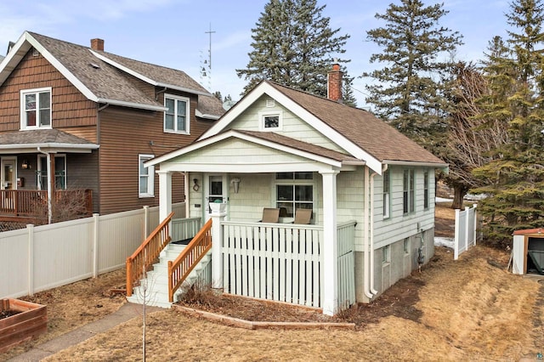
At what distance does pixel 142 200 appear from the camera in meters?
18.0

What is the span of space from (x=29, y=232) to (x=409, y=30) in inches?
1110

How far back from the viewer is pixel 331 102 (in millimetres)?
15289

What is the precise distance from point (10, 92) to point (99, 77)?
3.86m

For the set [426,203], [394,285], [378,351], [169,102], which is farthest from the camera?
[169,102]

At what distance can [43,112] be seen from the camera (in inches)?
682

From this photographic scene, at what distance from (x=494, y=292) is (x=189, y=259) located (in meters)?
8.41

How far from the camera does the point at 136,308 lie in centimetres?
1001

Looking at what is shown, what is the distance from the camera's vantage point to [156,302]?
1009 centimetres

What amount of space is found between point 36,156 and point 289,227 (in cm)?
1193

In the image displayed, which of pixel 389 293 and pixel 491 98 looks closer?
pixel 389 293

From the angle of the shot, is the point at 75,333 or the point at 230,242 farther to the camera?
the point at 230,242

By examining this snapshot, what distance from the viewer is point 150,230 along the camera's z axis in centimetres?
1464

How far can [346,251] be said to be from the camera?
10.8 m

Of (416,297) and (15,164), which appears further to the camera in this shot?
(15,164)

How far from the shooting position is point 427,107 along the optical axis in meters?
31.2

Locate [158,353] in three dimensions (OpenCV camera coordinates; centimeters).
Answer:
(-180, 273, 739)

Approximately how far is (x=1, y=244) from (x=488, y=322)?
10650 millimetres

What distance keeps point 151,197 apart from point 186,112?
14.1 feet

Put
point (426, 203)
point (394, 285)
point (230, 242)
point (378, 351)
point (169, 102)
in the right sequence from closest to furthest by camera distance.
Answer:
point (378, 351) → point (230, 242) → point (394, 285) → point (426, 203) → point (169, 102)

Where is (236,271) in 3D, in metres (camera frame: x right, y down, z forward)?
(-0.82, 2.12, 10.89)

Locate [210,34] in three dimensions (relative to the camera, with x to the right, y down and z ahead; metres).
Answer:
(-4.87, -11.59, 36.81)

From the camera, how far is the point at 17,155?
18.0m
